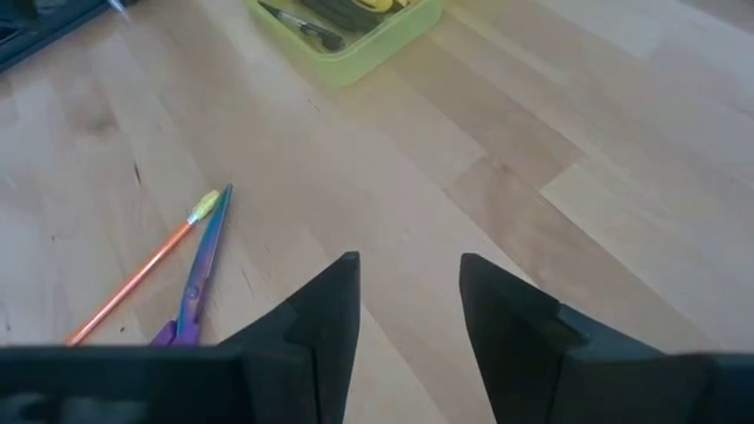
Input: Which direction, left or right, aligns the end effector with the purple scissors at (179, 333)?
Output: Hmm, left.
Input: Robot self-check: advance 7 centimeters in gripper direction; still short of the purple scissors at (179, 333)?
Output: yep
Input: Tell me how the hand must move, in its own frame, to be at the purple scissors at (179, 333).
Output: Move the gripper 14.5 centimeters to the left, 11.4 centimeters down and 11.7 centimeters forward.
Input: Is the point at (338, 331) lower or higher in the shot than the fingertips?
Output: The point at (338, 331) is lower in the shot.
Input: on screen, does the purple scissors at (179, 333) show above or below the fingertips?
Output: In the frame, the purple scissors at (179, 333) is below the fingertips.
